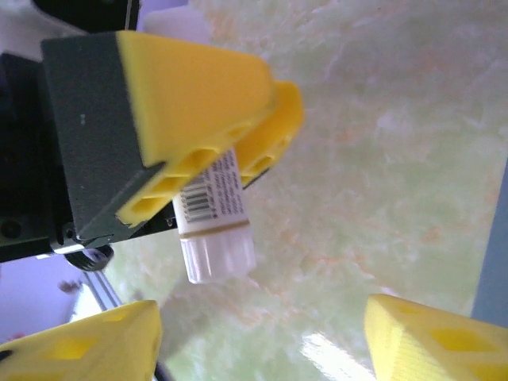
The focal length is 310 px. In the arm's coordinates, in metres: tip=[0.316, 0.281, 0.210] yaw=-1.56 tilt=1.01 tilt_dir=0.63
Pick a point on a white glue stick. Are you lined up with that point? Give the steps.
White glue stick: at (212, 218)
Going straight down, the gripper lands at: (441, 297)
Error right in the image ≈ -0.009 m
Error up in the image ≈ 0.028 m
Image right, in the arm's axes = (cos(yaw), sin(yaw)) = (cos(-1.56), sin(-1.56)) = (0.011, -1.000)
Image up, in the arm's axes = (-sin(yaw), cos(yaw)) = (1.000, 0.011)
Move = error right × image right + error up × image up = -0.009 × (0.011, -1.000) + 0.028 × (1.000, 0.011) = (0.028, 0.009) m
New position = tip + move = (0.316, 0.281) + (0.028, 0.009) = (0.344, 0.290) m
Length of the move = √(0.028² + 0.009²) = 0.029 m
Lined up (within 0.02 m)? 0.029 ≥ 0.02, so no
